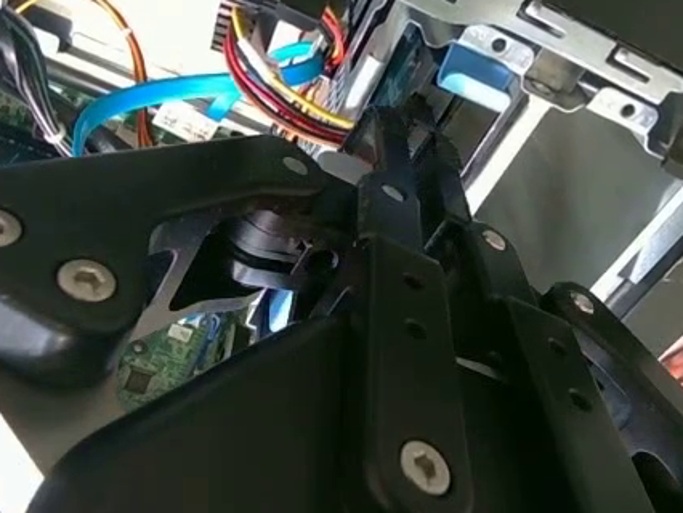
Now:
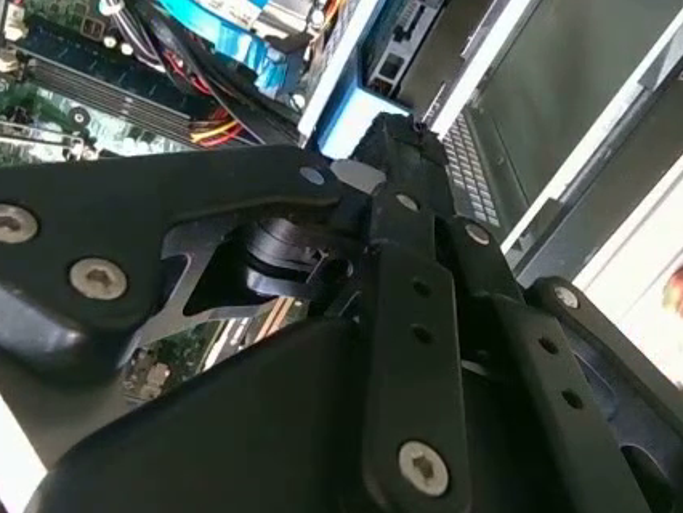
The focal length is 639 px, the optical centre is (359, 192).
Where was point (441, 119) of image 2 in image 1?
hidden
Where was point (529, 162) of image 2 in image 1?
hidden
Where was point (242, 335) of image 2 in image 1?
hidden
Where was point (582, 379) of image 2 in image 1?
on the gripper
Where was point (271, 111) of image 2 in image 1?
hidden
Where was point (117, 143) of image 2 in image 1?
hidden
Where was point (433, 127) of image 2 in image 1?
hidden
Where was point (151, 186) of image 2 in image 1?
on the gripper
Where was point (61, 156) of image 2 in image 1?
hidden
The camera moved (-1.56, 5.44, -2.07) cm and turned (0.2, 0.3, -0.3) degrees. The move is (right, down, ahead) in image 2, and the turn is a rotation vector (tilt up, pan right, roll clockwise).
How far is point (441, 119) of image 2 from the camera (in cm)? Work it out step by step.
Match in image 1: hidden, so can't triangulate
Depth ≈ 20.6 cm
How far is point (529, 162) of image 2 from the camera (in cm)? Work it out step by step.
Match in image 1: hidden, so can't triangulate
Depth ≈ 27.7 cm
